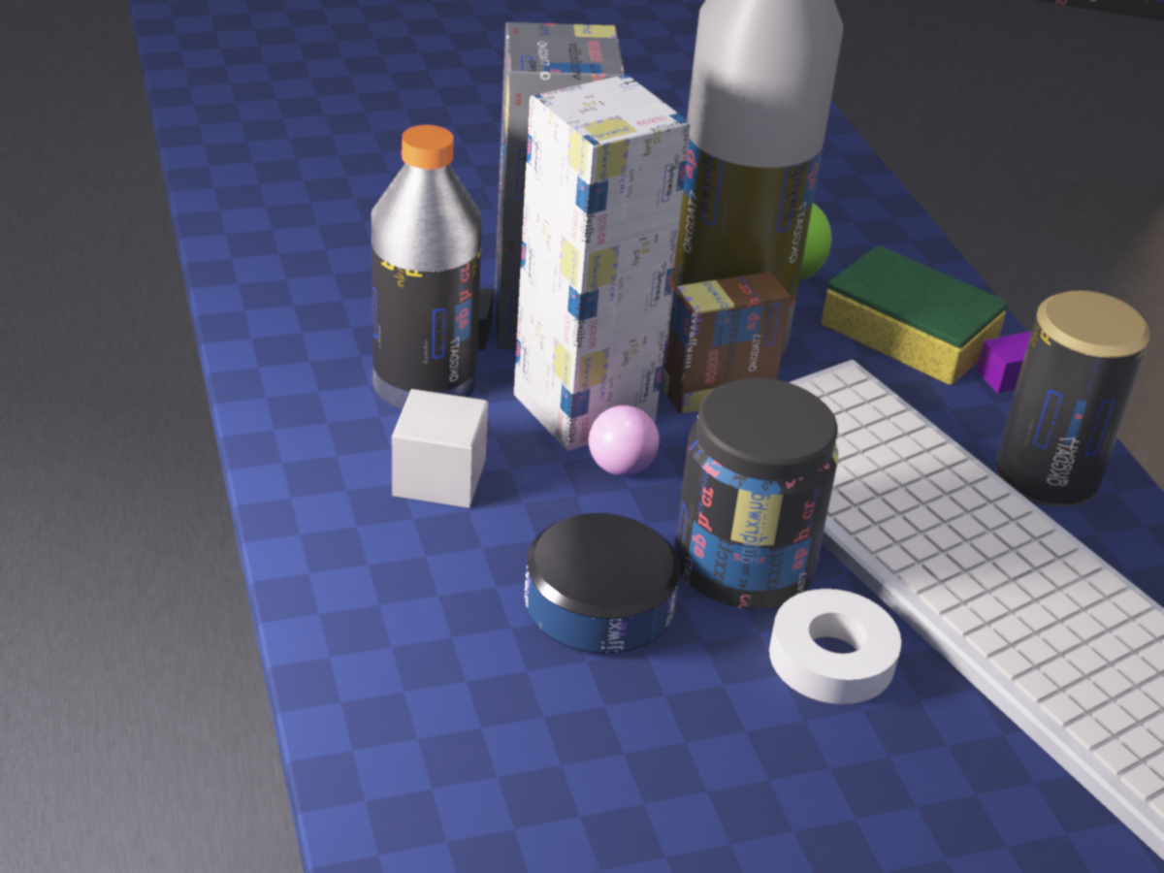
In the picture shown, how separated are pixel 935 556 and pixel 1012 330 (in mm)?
280

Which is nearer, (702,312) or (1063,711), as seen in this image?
(1063,711)

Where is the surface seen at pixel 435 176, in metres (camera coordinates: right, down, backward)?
(-0.087, -0.154, -1.004)

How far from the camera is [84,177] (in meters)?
2.718

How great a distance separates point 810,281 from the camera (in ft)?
4.063

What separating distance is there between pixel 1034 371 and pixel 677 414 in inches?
8.97

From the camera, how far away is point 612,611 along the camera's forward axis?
35.67 inches

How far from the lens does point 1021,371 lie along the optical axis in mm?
1031

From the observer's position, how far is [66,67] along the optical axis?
3.010 m

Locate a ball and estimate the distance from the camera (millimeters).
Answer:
(624, 440), 1020 millimeters

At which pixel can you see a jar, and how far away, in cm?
(756, 492), 90.3 cm

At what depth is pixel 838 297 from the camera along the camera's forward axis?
1.171 m

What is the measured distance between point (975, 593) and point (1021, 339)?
0.257m

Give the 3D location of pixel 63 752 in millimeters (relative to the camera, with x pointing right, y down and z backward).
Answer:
(-549, 334, -1796)

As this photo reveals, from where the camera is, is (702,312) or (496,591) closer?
(496,591)

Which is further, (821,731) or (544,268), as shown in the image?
(544,268)

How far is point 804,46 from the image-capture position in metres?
1.004

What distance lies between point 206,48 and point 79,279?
3.643ft

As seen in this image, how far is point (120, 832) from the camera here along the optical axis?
172.0 cm
